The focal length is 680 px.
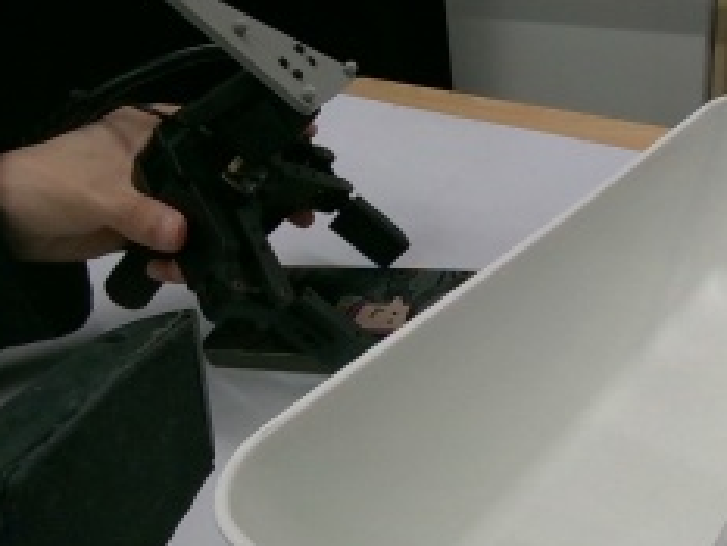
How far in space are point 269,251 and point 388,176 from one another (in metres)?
0.234

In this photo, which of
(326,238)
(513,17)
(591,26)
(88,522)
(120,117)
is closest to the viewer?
(88,522)

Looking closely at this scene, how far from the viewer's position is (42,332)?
0.351m

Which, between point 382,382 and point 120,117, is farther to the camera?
point 120,117

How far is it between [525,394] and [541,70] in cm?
166.1

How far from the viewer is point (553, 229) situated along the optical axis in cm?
21.3

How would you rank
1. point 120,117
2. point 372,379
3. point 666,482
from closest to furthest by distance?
point 372,379 → point 666,482 → point 120,117

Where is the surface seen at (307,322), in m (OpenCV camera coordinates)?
(-0.023, 0.021, 0.295)

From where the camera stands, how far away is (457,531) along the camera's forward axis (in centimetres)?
21.9

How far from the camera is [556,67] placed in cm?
169.6

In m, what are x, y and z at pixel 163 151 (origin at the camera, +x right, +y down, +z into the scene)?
(-0.081, -0.050, 0.298)

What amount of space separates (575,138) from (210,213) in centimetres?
37.3

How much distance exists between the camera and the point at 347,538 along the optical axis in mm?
185

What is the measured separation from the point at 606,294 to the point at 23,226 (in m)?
0.256

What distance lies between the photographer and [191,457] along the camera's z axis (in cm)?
9.2

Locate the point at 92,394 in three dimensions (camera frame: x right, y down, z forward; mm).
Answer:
(-27, 12, 73)

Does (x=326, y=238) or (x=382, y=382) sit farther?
(x=326, y=238)

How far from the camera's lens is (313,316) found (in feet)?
0.965

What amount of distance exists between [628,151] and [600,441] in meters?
0.291

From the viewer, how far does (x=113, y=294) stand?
37.0 centimetres

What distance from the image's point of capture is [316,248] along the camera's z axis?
438 mm

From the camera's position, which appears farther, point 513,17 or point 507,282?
point 513,17
